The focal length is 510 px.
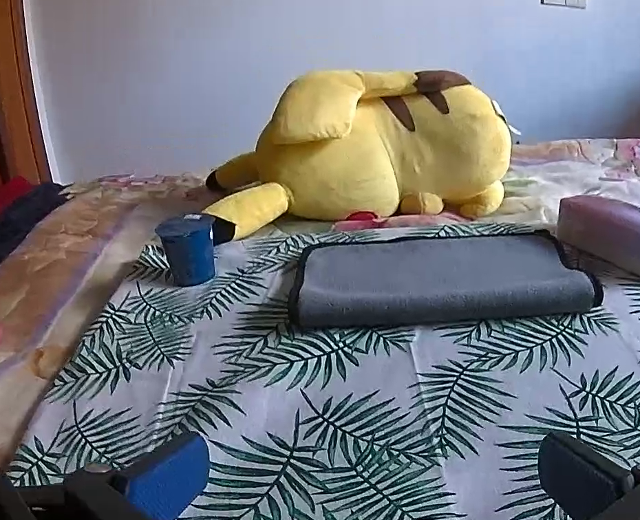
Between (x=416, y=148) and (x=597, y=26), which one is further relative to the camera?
(x=597, y=26)

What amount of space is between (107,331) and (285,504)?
28.6cm

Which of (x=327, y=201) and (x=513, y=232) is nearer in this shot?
(x=513, y=232)

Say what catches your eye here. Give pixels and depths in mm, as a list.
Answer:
- blue cup (186, 250): 533 mm
- grey towel (441, 285): 468 mm
- yellow plush toy (379, 158): 709 mm
- tissue pack (623, 236): 492 mm
- palm-leaf cloth (372, 412): 343 mm

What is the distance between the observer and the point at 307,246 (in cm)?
62.5

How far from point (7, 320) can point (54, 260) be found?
141 mm

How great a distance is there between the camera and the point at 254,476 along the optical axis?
11.72 inches

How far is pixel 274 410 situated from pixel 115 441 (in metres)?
0.122

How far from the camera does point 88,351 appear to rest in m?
0.448

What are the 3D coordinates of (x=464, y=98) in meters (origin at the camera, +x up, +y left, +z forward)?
(0.242, -0.206, 0.711)

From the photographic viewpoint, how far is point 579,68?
5.059 feet

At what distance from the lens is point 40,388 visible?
0.428 meters

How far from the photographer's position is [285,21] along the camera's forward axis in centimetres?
156.2

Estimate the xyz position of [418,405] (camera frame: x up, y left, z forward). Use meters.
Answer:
(-0.101, -0.068, 0.344)

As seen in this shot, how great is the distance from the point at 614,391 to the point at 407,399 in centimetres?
16.0

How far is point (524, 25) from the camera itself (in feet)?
4.937

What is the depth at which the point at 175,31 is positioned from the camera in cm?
158.3

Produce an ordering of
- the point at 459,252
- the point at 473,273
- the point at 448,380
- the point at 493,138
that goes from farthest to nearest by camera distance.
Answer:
1. the point at 493,138
2. the point at 459,252
3. the point at 473,273
4. the point at 448,380
